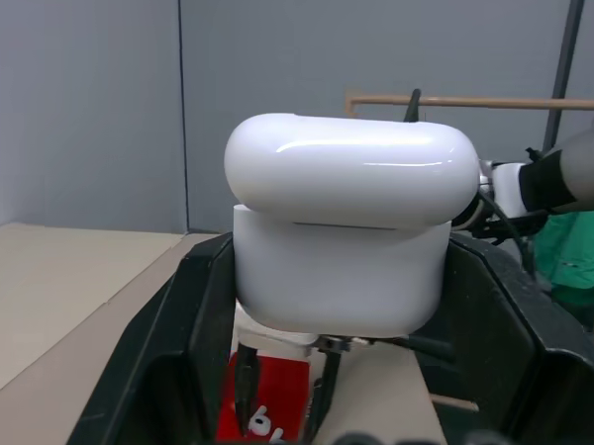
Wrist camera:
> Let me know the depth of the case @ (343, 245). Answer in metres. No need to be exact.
Roughly 0.08 metres.
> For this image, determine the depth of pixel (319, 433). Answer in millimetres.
Roughly 277 millimetres.
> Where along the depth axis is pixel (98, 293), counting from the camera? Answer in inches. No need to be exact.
Roughly 19 inches.
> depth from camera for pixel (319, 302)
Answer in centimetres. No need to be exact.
Roughly 9 centimetres.
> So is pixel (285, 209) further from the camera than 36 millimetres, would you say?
Yes.
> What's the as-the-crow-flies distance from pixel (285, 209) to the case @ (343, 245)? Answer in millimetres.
Roughly 16 millimetres.
